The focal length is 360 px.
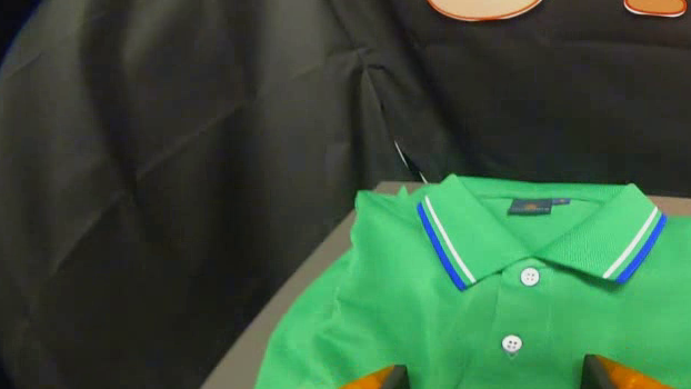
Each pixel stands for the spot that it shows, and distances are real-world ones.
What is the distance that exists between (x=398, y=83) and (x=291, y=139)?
1.054 ft

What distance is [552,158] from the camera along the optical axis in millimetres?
743

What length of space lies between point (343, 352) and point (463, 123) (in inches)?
31.87

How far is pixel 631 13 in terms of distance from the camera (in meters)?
0.436

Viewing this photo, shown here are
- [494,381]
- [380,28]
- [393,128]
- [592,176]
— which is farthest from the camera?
[393,128]

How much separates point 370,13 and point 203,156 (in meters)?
0.543

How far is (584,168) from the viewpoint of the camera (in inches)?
27.41

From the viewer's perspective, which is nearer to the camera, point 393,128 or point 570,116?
point 570,116

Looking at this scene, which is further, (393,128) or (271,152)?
(393,128)

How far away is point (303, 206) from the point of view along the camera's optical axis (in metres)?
0.788

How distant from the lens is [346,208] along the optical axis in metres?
0.863

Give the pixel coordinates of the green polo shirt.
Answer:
(511, 338)

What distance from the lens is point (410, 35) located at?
0.785 metres

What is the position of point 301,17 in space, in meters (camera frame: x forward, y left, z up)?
(0.732, 0.148, 0.457)

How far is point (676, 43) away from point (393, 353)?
29.93 inches

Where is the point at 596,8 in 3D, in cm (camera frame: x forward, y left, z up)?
(47.9, -42.5, 44.2)

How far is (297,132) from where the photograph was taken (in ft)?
2.502

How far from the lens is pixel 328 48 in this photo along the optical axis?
2.582ft
